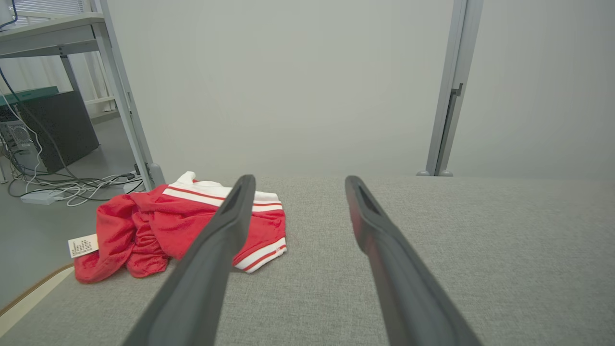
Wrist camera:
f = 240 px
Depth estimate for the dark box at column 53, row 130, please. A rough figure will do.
134cm.
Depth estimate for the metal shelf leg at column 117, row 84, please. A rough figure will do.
80cm.
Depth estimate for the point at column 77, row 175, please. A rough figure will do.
135cm.
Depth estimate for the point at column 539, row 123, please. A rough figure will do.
62cm.
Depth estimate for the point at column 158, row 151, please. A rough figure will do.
85cm.
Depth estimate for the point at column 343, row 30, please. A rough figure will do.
60cm.
